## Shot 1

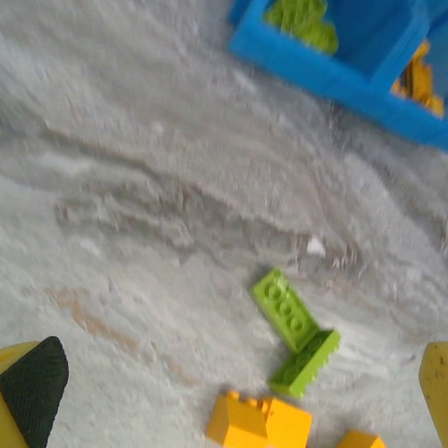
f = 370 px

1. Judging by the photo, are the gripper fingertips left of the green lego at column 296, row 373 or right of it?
left
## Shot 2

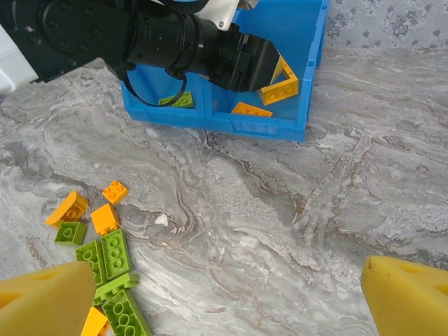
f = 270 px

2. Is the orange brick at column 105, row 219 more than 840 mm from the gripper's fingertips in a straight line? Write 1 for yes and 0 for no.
0
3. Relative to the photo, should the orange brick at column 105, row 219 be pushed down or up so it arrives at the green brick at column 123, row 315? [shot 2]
down
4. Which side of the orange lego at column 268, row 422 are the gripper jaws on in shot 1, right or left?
left
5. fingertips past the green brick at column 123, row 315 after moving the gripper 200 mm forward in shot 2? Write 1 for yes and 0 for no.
1
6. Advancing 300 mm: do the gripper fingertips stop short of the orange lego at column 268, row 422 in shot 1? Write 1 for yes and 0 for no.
0
